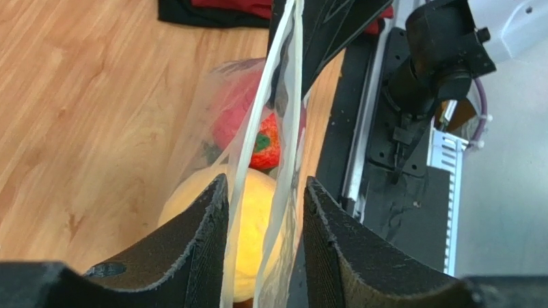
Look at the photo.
**Roughly how far is the spot at column 5, row 238 from the spot at column 63, row 70 in the actual scene in millimeters? Reply in plain English.**
approx 171 mm

**Roughly how far is the spot at column 515, row 37 from the spot at column 545, row 251 in the actual scene in millimeters? Reply in plain English.**
approx 265 mm

**Roughly how far is the spot at column 19, row 100 from the spot at column 7, row 156 in the actual scene in millimeters? Reply in plain English.**
approx 58 mm

**Depth to the spot at column 63, row 70, please. Use millimeters. Reply in plain English.**
441 mm from the camera.

**Which is closest to the camera between the spot at column 545, row 251 and the spot at column 7, row 156? Reply in plain English.**
The spot at column 7, row 156 is the nearer one.

**What distance separates the spot at column 515, row 37 from the camera in millimeters? Reply in plain English.**
Its depth is about 384 mm.

**What distance separates the spot at column 5, row 238 from the camera in millimeters? Reply in plain English.**
374 mm, roughly.

**What's the camera's distance to the spot at column 67, row 184 in millimeters? Reply in plain English.**
The spot at column 67, row 184 sits about 403 mm away.

